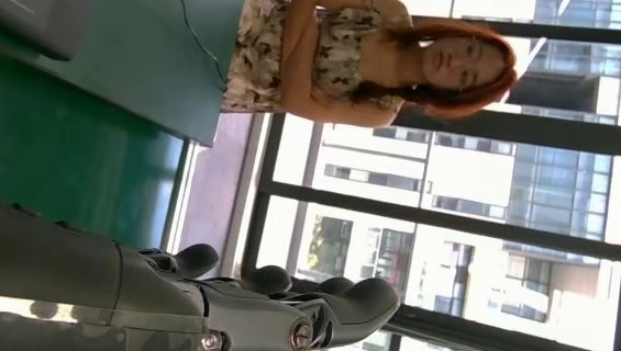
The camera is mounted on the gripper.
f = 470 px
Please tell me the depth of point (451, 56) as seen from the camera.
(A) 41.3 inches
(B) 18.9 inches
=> (A) 41.3 inches
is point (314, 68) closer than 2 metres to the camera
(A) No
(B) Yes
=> (B) Yes
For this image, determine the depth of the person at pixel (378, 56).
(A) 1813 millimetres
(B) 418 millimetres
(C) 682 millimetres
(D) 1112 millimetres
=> (D) 1112 millimetres
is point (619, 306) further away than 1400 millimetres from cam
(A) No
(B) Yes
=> (B) Yes
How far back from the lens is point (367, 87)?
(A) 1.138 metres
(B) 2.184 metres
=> (A) 1.138 metres
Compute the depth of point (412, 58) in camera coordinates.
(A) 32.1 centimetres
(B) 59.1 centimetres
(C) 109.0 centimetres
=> (C) 109.0 centimetres
